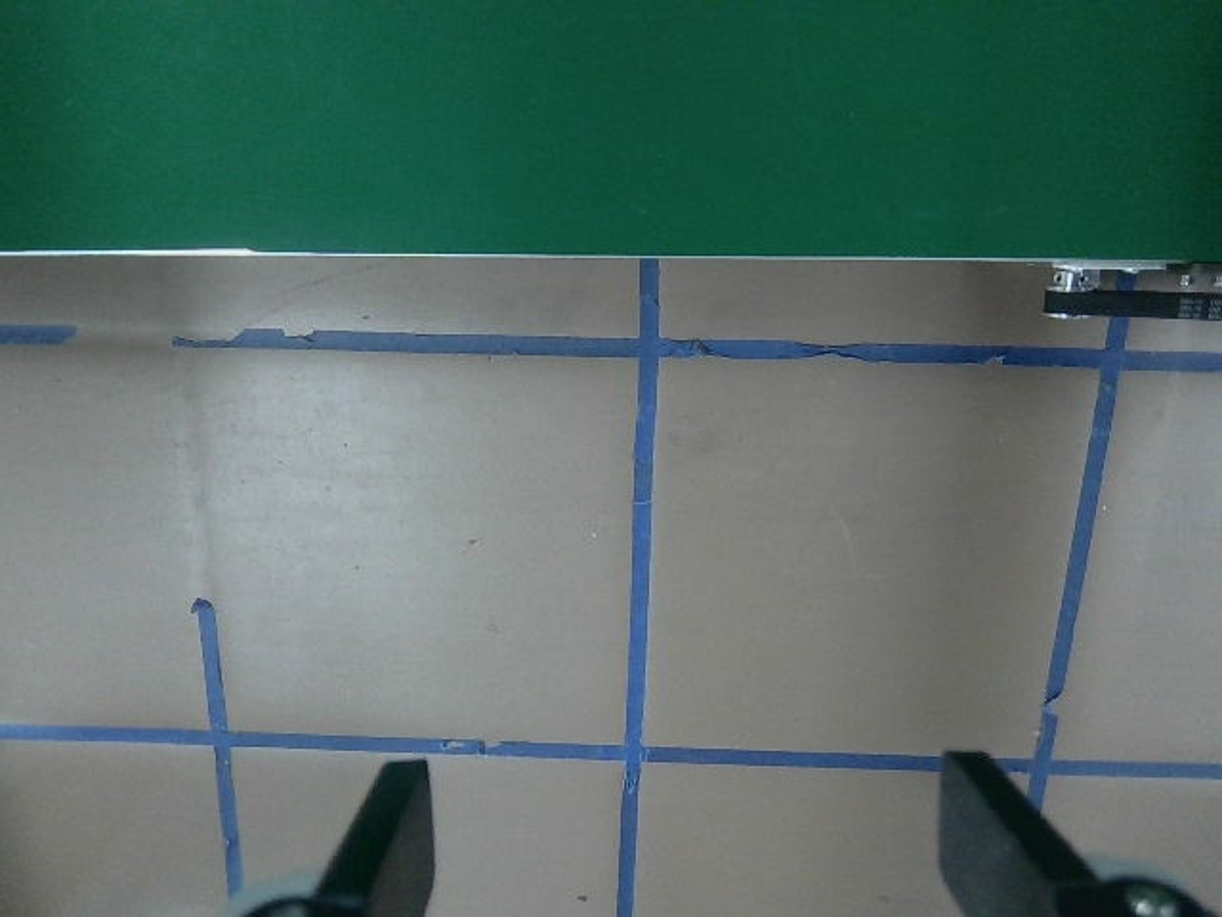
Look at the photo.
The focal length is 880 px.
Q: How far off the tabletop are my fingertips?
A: 12.3 inches
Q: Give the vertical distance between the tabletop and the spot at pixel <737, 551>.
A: 0.0 inches
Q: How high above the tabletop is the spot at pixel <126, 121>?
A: 2.7 inches
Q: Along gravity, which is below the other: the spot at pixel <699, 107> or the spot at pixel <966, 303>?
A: the spot at pixel <966, 303>
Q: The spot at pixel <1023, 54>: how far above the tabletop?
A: 2.7 inches
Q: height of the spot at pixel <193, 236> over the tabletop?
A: 2.8 inches
